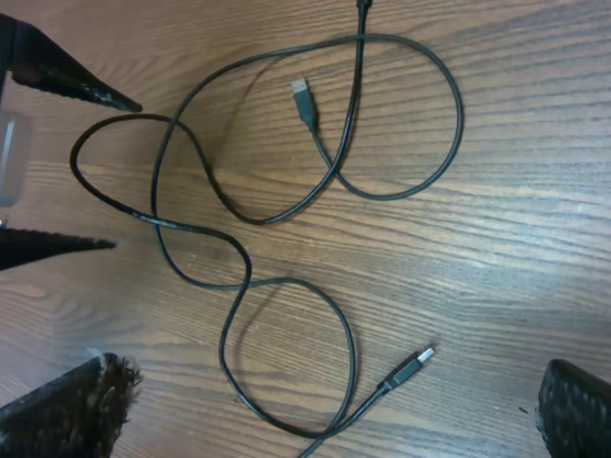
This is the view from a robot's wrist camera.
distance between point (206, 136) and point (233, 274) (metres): 0.138
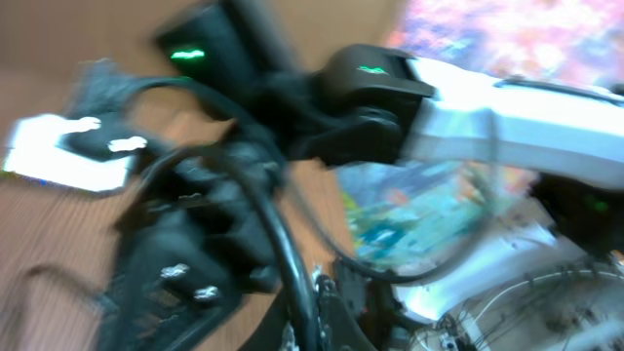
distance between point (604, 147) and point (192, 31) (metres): 0.287
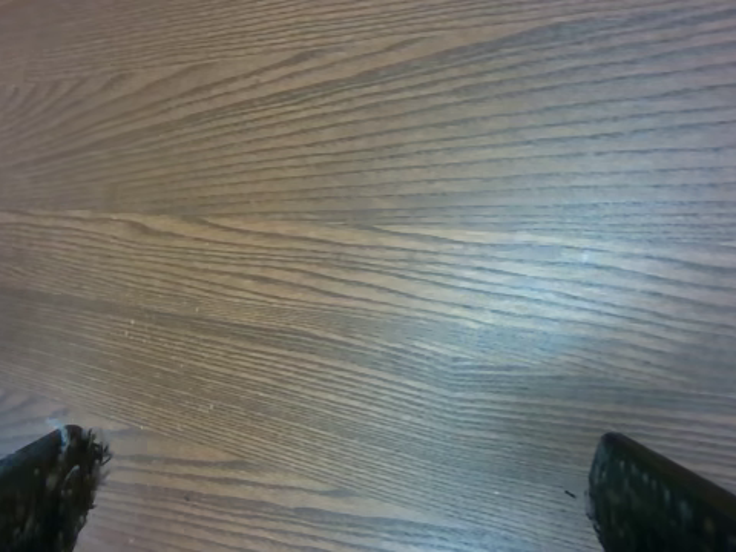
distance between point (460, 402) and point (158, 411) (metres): 0.225
